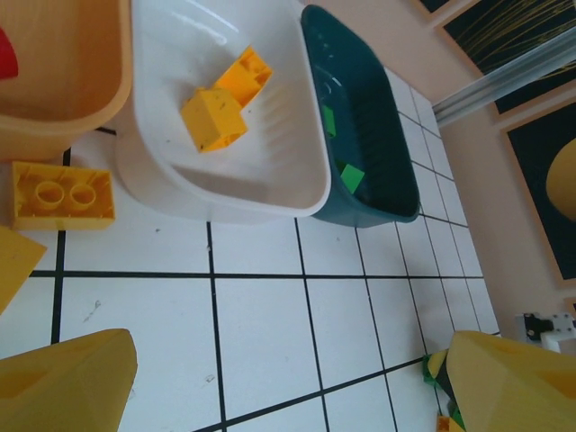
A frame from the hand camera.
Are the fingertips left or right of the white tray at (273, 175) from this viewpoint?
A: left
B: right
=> B
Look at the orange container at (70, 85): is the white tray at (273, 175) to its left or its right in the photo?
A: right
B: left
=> A
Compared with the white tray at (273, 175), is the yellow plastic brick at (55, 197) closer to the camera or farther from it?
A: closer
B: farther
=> A
